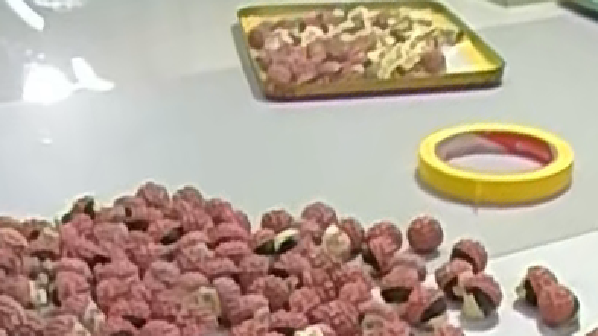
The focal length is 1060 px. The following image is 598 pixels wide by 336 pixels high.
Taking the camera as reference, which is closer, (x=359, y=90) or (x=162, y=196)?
(x=162, y=196)

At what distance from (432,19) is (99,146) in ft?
1.068

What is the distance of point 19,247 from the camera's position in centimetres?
56.9

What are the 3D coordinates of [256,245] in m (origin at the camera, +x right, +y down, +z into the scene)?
(-0.022, 0.041, 0.563)

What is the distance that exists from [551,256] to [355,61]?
0.304 metres

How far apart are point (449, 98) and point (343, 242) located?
30.1 centimetres

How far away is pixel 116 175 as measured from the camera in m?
0.855

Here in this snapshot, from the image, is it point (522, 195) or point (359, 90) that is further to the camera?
point (359, 90)

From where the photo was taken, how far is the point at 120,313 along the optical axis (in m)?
0.502

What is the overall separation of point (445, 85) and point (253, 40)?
0.185m

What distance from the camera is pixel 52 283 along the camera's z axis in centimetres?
54.6

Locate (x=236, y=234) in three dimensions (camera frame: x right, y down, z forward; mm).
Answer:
(-33, 36, 573)

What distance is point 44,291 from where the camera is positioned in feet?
1.775

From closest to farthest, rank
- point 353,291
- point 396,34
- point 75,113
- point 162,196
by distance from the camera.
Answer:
point 353,291, point 162,196, point 75,113, point 396,34

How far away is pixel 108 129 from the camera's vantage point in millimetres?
807

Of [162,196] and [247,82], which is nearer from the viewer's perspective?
[162,196]

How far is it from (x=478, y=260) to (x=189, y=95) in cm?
33.8

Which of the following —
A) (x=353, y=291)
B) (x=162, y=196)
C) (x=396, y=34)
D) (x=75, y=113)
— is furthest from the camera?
(x=396, y=34)

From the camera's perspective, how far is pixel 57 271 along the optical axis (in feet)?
1.804

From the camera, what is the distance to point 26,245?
1.877 feet

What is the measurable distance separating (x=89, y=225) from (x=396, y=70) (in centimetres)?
34.2

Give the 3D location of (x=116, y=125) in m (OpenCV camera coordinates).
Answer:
(-0.136, -0.031, 0.809)

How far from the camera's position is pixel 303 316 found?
49.0 cm
